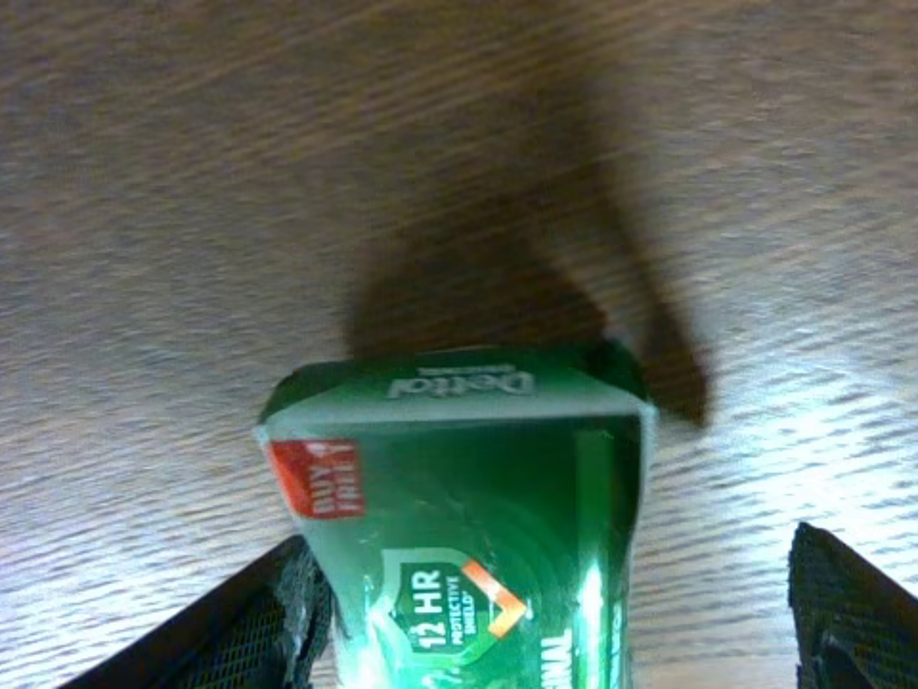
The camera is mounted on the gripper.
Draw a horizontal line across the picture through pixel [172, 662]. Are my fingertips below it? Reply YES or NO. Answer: NO
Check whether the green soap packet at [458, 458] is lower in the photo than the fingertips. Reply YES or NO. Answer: NO
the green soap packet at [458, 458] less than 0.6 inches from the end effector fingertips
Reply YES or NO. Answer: NO
